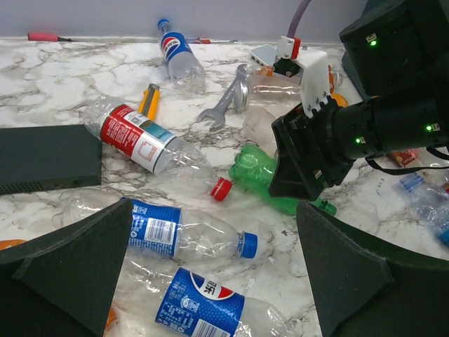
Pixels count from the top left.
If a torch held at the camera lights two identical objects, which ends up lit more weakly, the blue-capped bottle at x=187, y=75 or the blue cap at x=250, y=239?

the blue-capped bottle

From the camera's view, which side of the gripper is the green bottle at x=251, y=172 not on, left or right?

left

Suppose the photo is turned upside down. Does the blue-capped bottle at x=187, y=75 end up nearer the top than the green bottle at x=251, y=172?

no

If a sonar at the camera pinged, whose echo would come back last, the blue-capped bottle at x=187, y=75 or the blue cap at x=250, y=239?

the blue-capped bottle

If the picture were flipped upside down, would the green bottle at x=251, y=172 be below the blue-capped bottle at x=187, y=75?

no

